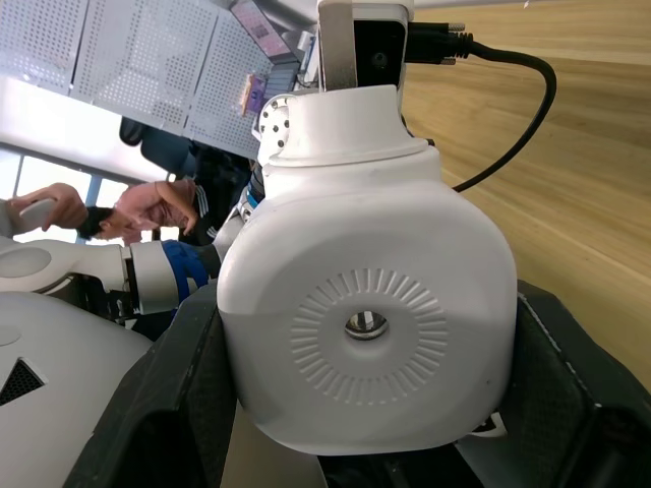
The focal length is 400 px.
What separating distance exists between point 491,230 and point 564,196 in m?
0.31

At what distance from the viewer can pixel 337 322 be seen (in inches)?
2.92

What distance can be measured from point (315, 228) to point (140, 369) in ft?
0.12

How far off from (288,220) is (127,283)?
0.29 m

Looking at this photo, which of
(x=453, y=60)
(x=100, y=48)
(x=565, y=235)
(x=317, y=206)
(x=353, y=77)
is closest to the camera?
(x=317, y=206)

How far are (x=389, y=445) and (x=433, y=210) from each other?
0.164 feet

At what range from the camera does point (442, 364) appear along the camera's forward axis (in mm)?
76

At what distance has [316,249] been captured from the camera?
0.07 metres

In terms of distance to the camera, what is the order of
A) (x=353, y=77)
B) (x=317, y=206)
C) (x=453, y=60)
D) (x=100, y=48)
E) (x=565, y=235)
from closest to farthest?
(x=317, y=206) → (x=353, y=77) → (x=453, y=60) → (x=565, y=235) → (x=100, y=48)

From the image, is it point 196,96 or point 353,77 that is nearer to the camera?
point 353,77

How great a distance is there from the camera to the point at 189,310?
7.8 cm

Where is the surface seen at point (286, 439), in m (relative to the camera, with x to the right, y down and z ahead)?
(-0.009, 0.041, 0.081)

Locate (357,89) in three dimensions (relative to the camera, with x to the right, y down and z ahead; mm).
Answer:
(5, -28, 73)

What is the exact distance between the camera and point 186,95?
51.89 inches

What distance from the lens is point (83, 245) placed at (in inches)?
12.51

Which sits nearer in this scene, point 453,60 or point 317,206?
point 317,206

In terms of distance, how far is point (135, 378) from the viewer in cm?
6.1

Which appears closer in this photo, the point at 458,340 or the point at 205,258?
the point at 458,340

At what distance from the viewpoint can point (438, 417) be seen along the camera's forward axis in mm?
79

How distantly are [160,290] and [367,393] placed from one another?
28.3 centimetres

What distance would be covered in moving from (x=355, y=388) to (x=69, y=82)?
1461mm

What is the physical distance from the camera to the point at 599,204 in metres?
0.30

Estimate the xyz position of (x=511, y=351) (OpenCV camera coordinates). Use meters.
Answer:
(0.035, 0.021, 0.076)
